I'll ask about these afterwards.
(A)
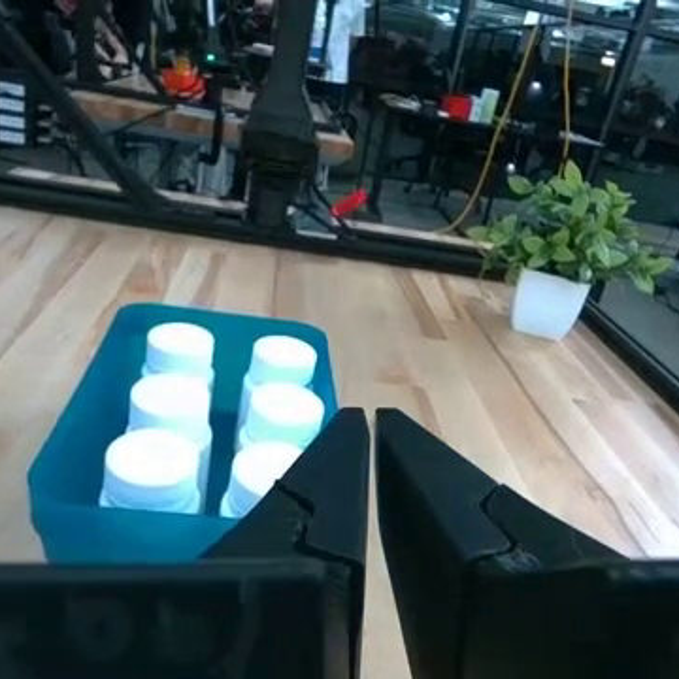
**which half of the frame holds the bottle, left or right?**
Left.

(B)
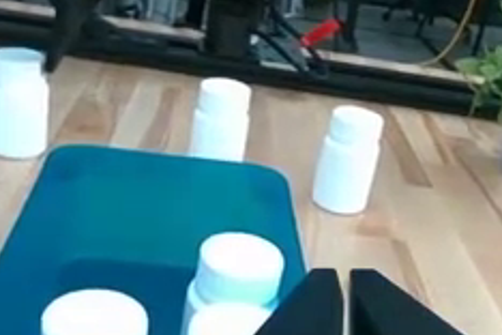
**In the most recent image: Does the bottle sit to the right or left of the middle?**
Right.

